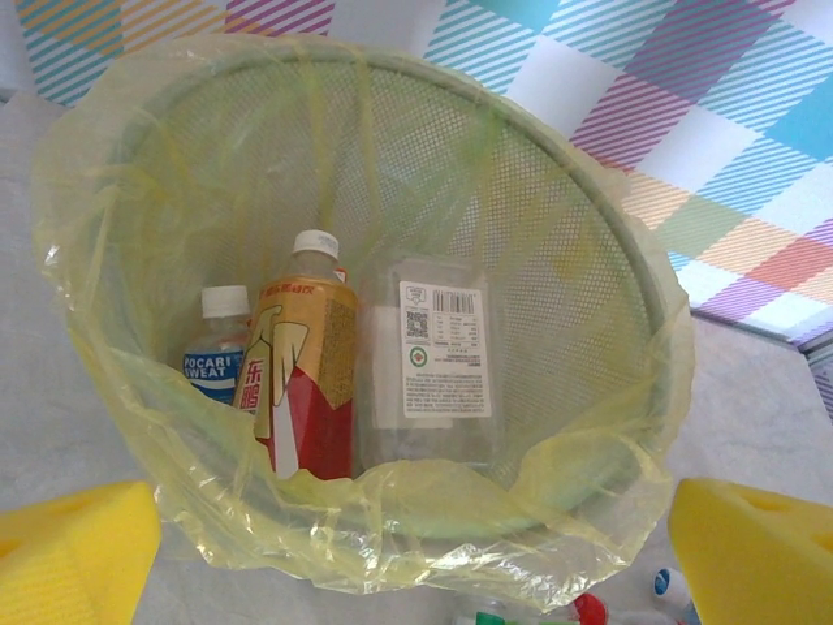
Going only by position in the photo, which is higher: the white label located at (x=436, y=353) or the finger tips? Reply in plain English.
In the photo, the white label located at (x=436, y=353) appears higher than the finger tips.
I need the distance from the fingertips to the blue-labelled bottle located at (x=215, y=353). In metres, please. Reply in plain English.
The blue-labelled bottle located at (x=215, y=353) lies roughly 0.270 m from the fingertips.
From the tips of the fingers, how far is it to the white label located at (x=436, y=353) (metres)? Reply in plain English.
Measured at the fingertips, my distance to the white label located at (x=436, y=353) is 0.225 m.
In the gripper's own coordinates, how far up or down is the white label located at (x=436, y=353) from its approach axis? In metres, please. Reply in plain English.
The up/down move of the end effector in its own frame that lines it up with the white label located at (x=436, y=353) is 0.089 m down.
